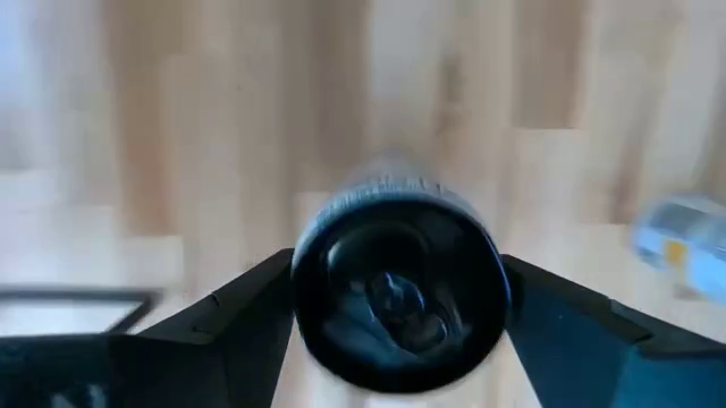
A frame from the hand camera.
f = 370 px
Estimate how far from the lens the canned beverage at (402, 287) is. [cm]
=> 9.0 cm.
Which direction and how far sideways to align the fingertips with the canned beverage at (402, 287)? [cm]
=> Left by 0.3 cm.
